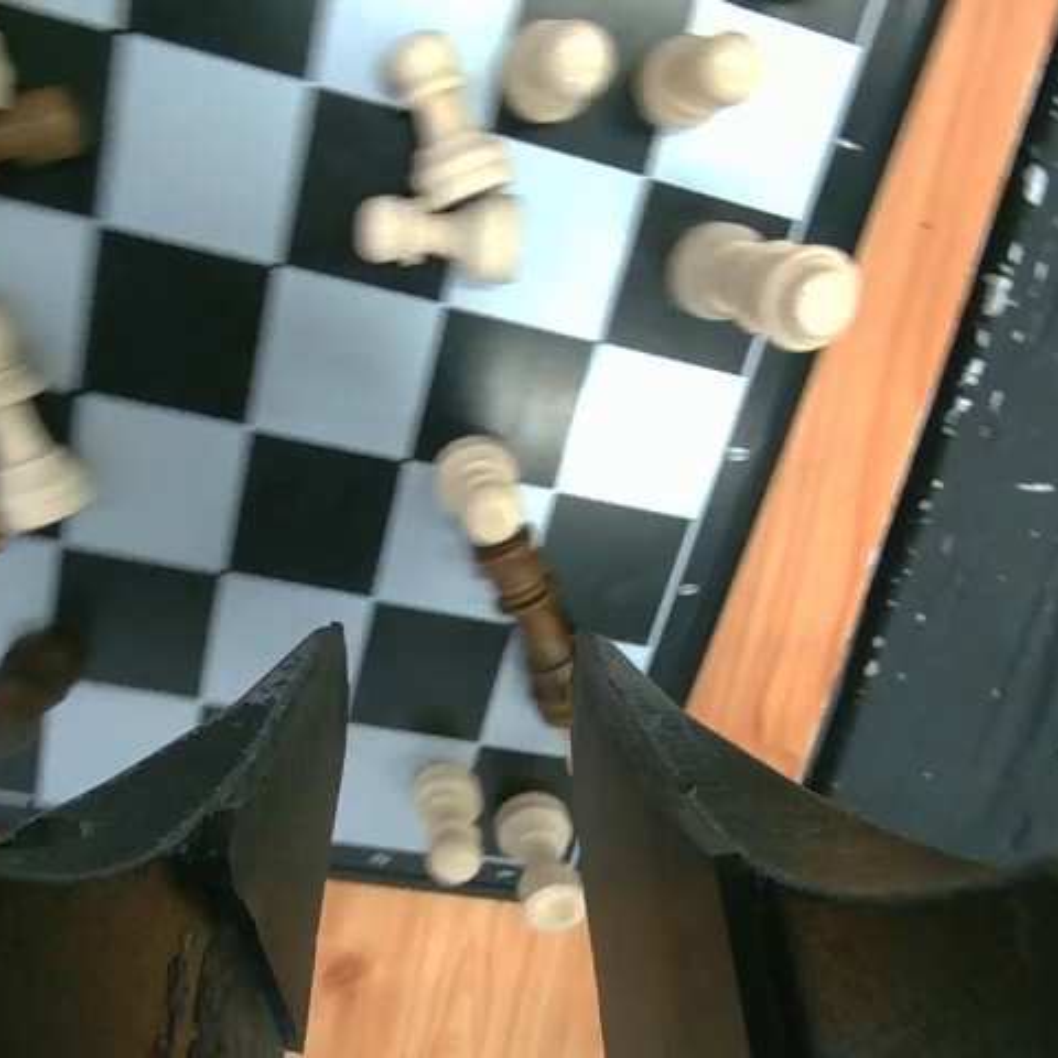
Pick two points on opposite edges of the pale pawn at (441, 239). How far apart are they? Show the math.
True size ~ 2.9 cm
Edge pixels: (355, 239), (521, 239)
Size in pixels = 521 - 355 = 166 px
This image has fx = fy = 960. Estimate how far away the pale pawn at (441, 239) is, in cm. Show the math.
Distance from the camera = focal length * true size / size in pixels = 960 * 2.9 / 166 = 16.8 cm
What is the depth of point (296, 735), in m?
0.100
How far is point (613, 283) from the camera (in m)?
0.184
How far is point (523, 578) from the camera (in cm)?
18.9
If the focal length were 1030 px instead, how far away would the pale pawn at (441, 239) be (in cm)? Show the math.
Distance from the camera = focal length * true size / size in pixels = 1030 * 2.9 / 166 = 18.0 cm
